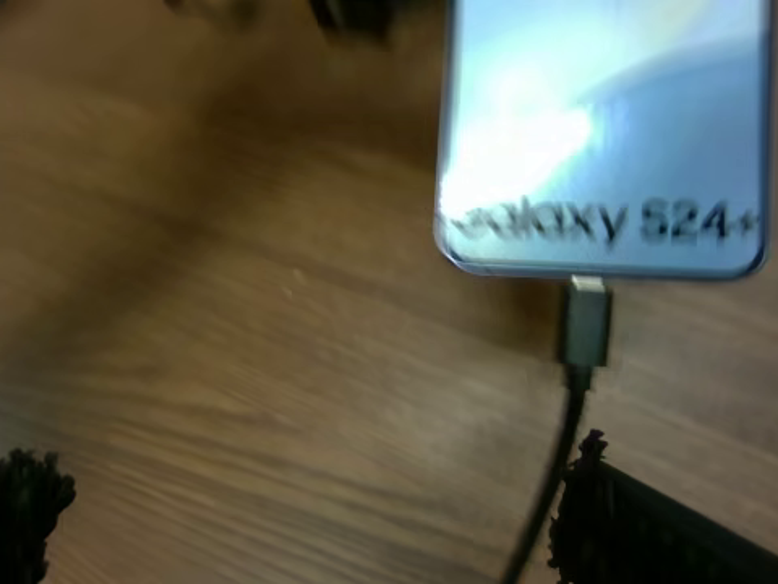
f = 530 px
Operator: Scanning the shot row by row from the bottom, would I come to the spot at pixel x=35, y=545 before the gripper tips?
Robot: Yes
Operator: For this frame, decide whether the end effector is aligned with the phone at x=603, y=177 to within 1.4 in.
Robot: No
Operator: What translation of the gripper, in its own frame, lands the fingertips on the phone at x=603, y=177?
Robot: Right 2.7 in; up 1.7 in; forward 2.1 in
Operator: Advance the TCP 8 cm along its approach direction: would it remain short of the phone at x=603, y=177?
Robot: No
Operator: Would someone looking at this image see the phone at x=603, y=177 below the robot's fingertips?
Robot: No
